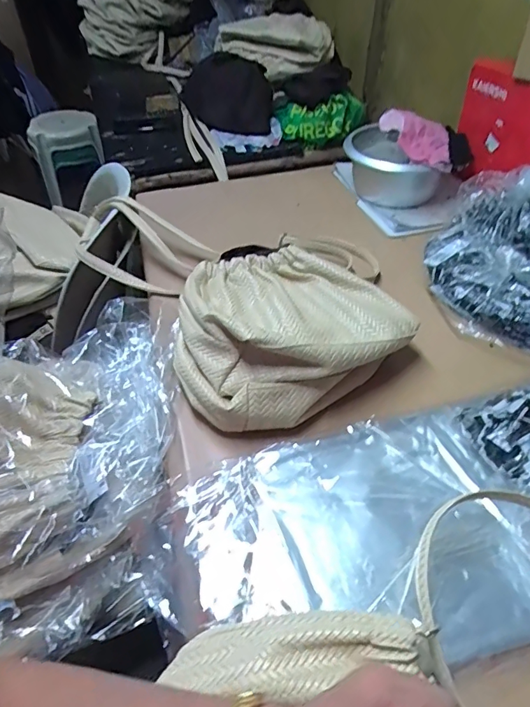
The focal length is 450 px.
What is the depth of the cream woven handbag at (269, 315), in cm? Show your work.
Edges: (113, 197), (291, 428)
Actual size ≈ 38.1 cm
Apparent size = √((291 - 113)² + (428 - 197)²) = 292 px
Depth = focal length · actual size / apparent size = 450 · 38.1 / 292 = 58.7 cm
